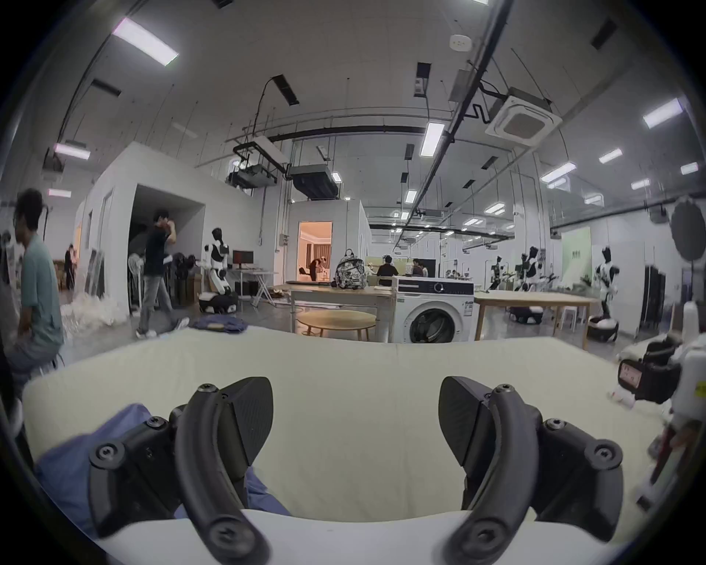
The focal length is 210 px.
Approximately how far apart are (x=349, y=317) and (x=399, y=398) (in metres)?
1.41

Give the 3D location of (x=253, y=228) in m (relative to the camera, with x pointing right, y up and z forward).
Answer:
(-3.025, 1.645, 5.769)

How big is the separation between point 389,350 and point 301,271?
20.301ft

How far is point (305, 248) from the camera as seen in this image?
22.250 ft

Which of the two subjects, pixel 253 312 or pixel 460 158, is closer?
pixel 253 312

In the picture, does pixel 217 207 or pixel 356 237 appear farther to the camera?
pixel 356 237

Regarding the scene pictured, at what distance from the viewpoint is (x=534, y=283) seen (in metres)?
3.14

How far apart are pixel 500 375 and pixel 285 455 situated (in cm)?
69.3

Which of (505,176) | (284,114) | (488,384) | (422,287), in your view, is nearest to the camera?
(488,384)

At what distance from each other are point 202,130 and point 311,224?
16.247ft

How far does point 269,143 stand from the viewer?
330.0cm

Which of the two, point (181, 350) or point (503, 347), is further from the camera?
point (503, 347)

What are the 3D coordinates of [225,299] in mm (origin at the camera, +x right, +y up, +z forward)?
(-2175, -281, 3156)

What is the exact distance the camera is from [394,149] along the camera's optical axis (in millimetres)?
6089

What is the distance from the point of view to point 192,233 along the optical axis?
12.845 ft

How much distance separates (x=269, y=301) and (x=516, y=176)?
8217 mm

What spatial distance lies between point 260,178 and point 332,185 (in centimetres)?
210.3

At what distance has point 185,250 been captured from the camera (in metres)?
3.95

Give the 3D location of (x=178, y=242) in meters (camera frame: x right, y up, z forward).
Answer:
(-4.376, 1.006, 3.984)

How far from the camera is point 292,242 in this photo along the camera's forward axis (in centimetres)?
647.2

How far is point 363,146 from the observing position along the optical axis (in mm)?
6049

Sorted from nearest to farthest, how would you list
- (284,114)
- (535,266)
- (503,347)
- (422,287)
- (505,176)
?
(503,347), (422,287), (535,266), (284,114), (505,176)

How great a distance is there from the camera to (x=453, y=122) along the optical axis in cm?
289.6
